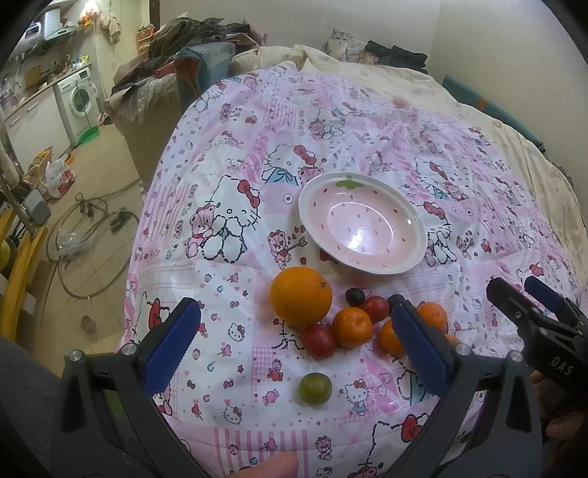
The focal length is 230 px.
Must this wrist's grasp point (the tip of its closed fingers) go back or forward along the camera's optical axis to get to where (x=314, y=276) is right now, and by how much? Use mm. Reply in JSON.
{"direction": "forward", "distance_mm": 86}

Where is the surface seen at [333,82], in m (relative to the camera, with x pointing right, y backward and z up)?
(0.135, -0.661, 0.543)

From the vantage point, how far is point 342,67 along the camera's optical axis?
759 mm

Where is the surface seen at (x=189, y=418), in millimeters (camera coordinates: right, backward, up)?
(-95, -137, -163)

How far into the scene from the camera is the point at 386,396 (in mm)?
170

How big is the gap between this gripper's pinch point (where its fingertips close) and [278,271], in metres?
0.14

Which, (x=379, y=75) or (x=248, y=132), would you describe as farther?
(x=379, y=75)

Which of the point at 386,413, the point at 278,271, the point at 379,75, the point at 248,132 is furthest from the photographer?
the point at 379,75

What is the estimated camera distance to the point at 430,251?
0.993 feet

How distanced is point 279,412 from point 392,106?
0.92 m

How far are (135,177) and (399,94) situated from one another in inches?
59.24

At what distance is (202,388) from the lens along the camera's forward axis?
0.16 m

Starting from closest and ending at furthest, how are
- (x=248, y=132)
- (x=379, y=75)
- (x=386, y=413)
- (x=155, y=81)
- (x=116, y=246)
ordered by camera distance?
(x=386, y=413)
(x=248, y=132)
(x=155, y=81)
(x=116, y=246)
(x=379, y=75)

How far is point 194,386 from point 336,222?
0.910 ft

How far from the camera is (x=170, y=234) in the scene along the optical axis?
28.0 centimetres

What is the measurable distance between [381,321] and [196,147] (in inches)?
16.67

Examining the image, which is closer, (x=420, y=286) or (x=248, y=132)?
(x=420, y=286)

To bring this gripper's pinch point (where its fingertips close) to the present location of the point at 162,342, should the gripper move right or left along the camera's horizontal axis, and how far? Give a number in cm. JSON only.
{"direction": "left", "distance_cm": 4.9}

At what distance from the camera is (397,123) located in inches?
21.43

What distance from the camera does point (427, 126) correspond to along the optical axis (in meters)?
0.58

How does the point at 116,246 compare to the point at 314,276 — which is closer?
the point at 314,276

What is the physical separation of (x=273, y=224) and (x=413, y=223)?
22.0cm

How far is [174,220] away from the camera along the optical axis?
0.30 metres

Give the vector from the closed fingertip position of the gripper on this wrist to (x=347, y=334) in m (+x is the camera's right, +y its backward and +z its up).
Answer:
(0.051, -0.074, -0.062)

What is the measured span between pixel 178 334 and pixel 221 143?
37.2 cm

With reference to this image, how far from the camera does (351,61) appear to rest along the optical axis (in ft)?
3.92

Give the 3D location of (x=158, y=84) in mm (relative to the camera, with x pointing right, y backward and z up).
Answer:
(-442, -510, 492)
